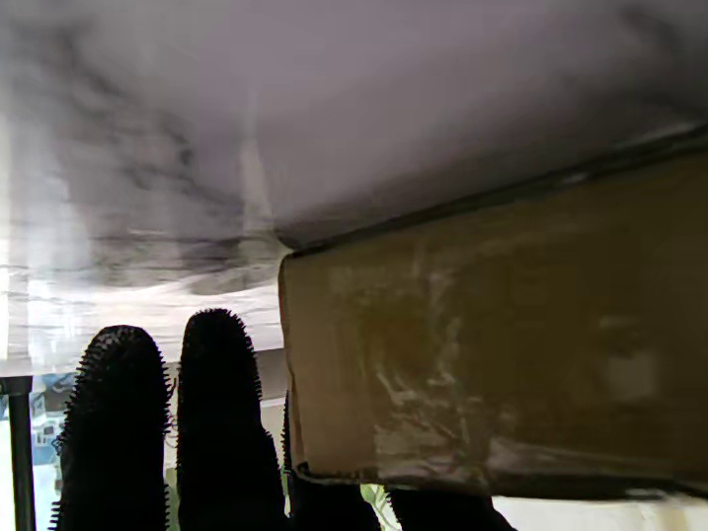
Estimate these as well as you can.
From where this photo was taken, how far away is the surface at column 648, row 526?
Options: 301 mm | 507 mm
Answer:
507 mm
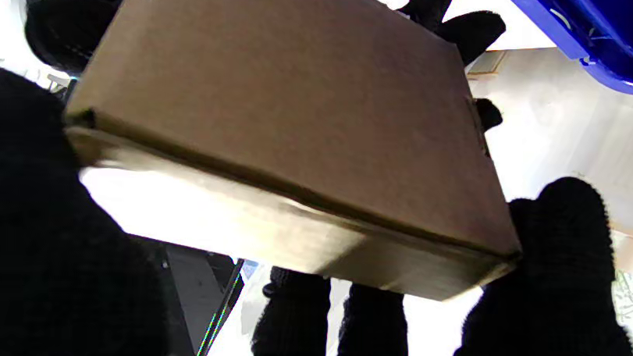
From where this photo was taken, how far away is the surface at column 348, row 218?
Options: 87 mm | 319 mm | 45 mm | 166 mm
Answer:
87 mm
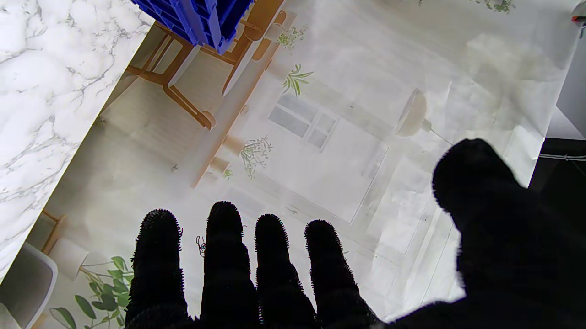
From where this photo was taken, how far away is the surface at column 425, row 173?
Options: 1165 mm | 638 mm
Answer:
638 mm
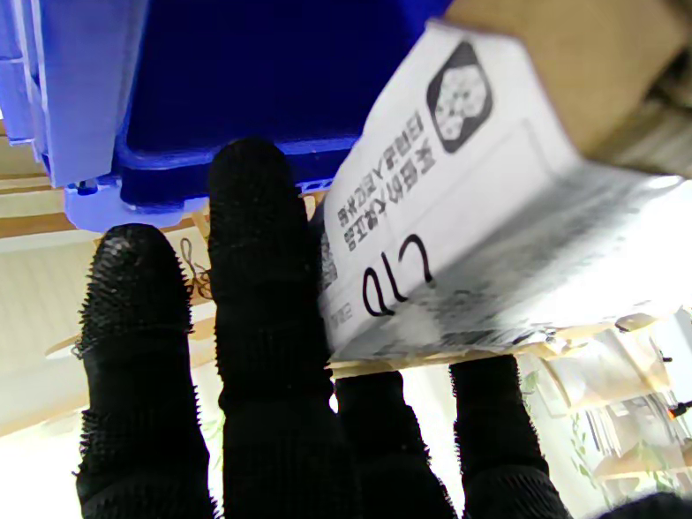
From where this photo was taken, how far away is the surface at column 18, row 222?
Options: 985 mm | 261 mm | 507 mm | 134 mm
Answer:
507 mm
